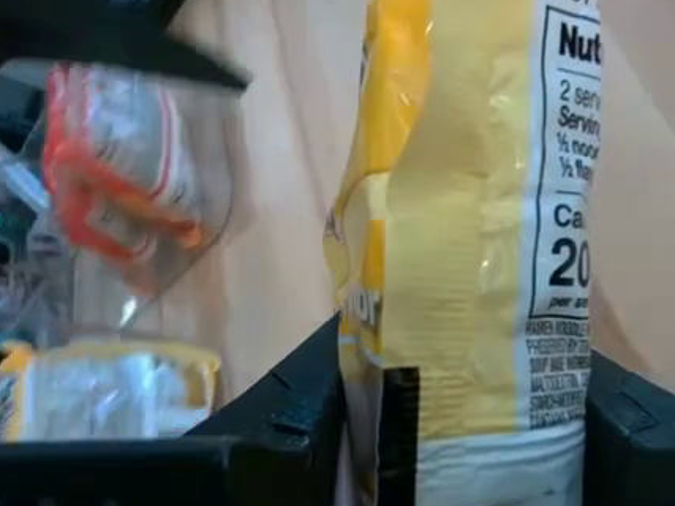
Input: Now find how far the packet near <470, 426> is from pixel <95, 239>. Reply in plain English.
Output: I get 13.3 inches.
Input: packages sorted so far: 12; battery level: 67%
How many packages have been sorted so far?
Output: 12 packages
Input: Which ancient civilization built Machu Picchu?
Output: The Inca
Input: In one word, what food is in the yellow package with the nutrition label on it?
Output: Ramen
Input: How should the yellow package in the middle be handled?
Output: Hold it gently so the wrapper doesn't tear and the noodles inside don't get crushed.
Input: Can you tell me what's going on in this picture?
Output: Black gripper jaws are around a yellow package with a nutrition label, above a pale wood-like surface with other plastic-wrapped items to the left.
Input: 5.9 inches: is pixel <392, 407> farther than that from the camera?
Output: Nope.
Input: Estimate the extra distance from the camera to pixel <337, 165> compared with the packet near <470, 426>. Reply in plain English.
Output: By about 9.0 inches.
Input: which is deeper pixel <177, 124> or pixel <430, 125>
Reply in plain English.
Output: Pixel <177, 124>.
